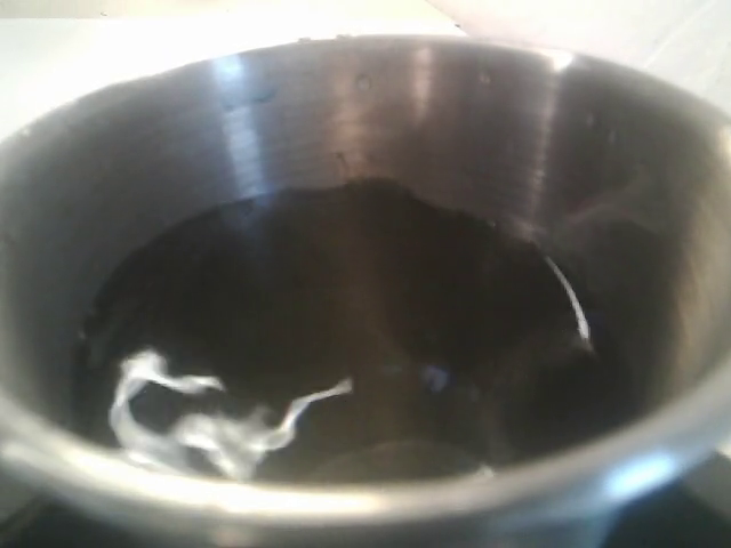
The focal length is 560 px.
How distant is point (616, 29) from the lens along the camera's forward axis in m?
0.635

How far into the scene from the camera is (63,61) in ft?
2.159

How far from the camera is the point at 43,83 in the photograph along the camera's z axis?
1.974ft

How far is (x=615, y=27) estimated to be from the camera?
63.7 cm

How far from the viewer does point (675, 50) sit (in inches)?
22.51
